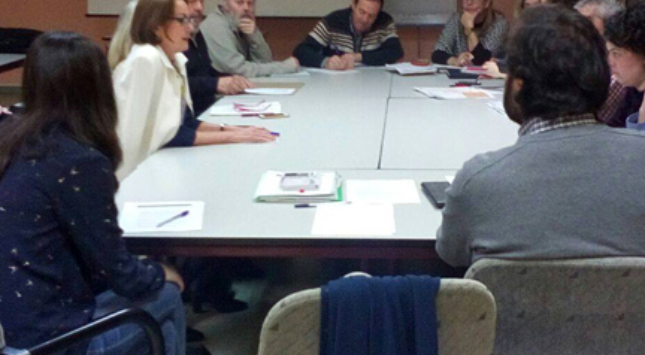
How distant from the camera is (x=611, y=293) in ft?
6.07

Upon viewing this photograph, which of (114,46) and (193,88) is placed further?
(193,88)

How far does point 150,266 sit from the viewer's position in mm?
2284

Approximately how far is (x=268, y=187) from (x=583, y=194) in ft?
3.53

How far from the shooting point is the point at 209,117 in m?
4.13

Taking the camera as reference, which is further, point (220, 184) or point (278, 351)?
point (220, 184)

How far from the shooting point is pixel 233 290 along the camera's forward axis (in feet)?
13.0

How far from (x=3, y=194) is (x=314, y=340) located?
77 centimetres

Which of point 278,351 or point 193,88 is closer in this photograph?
point 278,351

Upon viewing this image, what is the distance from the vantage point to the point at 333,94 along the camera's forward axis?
4.77 meters

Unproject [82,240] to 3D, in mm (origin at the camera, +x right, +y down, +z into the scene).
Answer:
(-484, 128, 2132)

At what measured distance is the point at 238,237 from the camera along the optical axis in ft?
7.79

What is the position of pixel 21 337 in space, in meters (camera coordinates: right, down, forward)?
(-0.59, 0.32, 2.08)

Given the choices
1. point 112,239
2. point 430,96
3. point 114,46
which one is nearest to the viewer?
point 112,239

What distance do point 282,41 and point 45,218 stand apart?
6.29 m

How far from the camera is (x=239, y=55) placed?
17.7 ft

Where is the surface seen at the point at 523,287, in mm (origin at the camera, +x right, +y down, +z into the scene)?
(361, 197, 1871)

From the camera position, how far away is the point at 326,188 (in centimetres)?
273

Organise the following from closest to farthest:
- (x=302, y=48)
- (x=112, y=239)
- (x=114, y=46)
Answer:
(x=112, y=239) → (x=114, y=46) → (x=302, y=48)

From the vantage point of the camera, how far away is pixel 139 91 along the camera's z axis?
331 centimetres

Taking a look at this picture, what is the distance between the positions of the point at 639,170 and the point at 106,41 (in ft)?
22.8

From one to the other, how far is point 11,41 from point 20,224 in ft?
17.6

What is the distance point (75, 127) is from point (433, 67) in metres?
3.79
